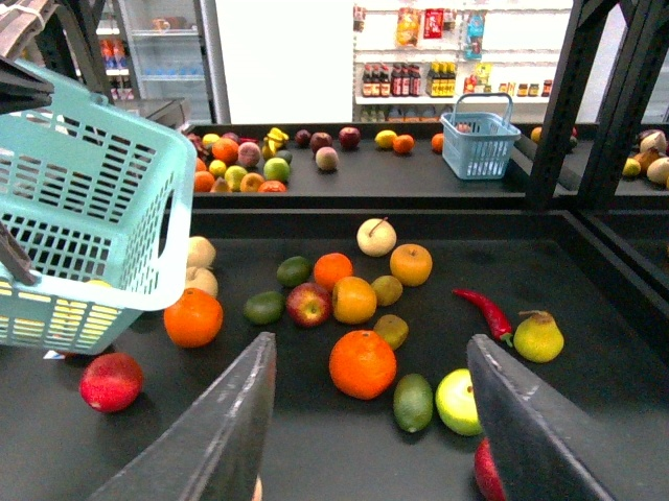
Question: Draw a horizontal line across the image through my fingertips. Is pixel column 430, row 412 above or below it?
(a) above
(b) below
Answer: b

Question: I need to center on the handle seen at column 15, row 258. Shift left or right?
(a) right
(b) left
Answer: b

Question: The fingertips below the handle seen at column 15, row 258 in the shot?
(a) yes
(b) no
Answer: a

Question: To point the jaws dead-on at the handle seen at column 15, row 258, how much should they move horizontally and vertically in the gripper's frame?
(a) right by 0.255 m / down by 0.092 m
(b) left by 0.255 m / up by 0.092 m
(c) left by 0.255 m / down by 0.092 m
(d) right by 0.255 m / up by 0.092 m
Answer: c

